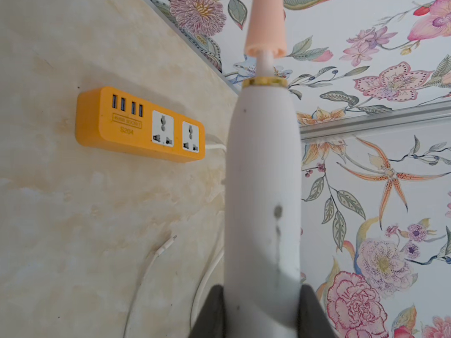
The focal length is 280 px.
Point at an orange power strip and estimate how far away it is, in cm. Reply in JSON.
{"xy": [121, 123], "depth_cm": 26.9}
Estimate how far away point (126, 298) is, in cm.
28.3
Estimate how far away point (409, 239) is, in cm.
66.1
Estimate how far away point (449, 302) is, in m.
0.598
